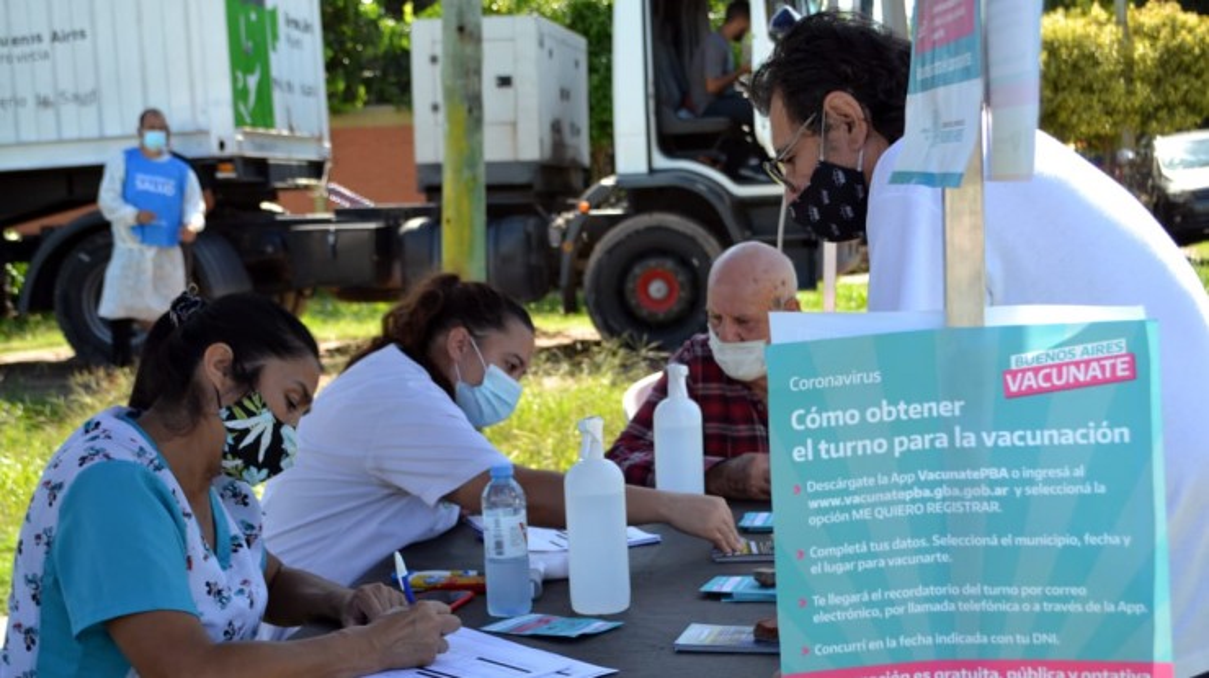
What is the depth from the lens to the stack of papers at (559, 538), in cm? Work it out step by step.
Edge pixels: (473, 528), (661, 541)
Physical size across the view ≈ 34.9 cm
Size in pixels = sqrt((661 - 473)^2 + (541 - 528)^2) = 188 px
Focal length ≈ 1570 px
Distance = focal length * physical size / size in pixels = 1570 * 34.9 / 188 = 291.5 cm
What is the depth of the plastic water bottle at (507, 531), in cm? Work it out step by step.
Edge pixels: (499, 463), (511, 618)
Physical size across the view ≈ 23.4 cm
Size in pixels = sqrt((511 - 499)^2 + (618 - 463)^2) = 155 px
Distance = focal length * physical size / size in pixels = 1570 * 23.4 / 155 = 237.0 cm
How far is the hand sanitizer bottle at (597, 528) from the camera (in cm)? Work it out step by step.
Edge pixels: (592, 416), (602, 616)
Physical size across the view ≈ 30.4 cm
Size in pixels = sqrt((602 - 592)^2 + (616 - 416)^2) = 200 px
Distance = focal length * physical size / size in pixels = 1570 * 30.4 / 200 = 238.6 cm
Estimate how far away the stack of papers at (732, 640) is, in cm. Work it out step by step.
Edge pixels: (673, 641), (778, 644)
Physical size across the view ≈ 14.0 cm
Size in pixels = sqrt((778 - 673)^2 + (644 - 641)^2) = 105 px
Distance = focal length * physical size / size in pixels = 1570 * 14.0 / 105 = 209.3 cm
